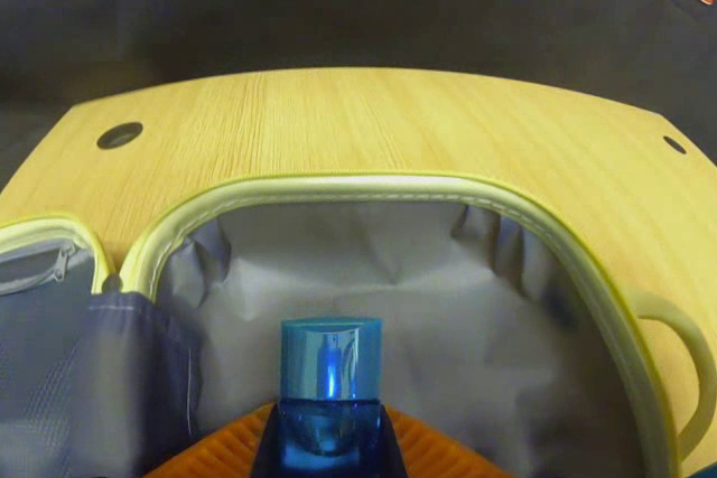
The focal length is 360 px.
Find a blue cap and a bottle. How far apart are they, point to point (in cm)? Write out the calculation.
Blue cap: at (328, 343), depth ≈ 13.5 cm
Bottle: at (328, 408), depth ≈ 12.5 cm
Offset across the image ≈ 2.7 cm
Depth offset = 13.5 − 12.5 = 1.0 cm
Distance = √(offset across the image² + depth offset²) = √(2.7² + 1.0²) = 2.9 cm
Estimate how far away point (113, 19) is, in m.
0.281
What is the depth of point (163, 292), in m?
0.158
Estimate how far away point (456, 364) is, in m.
0.176
